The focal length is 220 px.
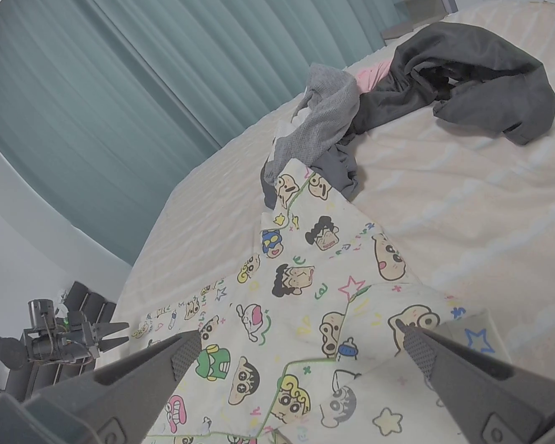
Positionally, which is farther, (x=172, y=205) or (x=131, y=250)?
(x=131, y=250)

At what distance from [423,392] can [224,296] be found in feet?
0.905

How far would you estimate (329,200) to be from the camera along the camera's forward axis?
294 mm

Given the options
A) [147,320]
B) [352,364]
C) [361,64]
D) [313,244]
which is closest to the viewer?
[352,364]

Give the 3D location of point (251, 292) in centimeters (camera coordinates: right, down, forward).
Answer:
(-3.6, 9.6, 28.5)

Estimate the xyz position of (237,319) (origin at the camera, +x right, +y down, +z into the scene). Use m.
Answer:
(-0.054, 0.129, 0.270)

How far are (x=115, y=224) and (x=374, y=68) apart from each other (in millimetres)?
2228

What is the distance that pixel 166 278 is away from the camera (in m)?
0.508

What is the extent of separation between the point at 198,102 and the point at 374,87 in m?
1.201

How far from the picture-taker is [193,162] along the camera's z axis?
1.495 m

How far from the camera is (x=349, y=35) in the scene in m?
1.033

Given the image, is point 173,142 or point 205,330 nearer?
point 205,330

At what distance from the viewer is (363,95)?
0.392m

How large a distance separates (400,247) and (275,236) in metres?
0.183

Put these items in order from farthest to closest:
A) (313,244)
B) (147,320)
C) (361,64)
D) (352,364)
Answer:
(361,64) > (147,320) > (313,244) > (352,364)

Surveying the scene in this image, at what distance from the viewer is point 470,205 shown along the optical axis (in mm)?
169

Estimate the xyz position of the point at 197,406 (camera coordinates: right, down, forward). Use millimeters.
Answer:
(-103, 225, 207)

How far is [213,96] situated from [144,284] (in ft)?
3.791

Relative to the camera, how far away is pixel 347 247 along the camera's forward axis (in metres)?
0.229

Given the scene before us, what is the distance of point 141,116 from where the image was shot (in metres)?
1.242

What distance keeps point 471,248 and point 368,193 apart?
148 millimetres

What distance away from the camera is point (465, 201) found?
0.574ft

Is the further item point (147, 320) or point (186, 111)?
point (186, 111)
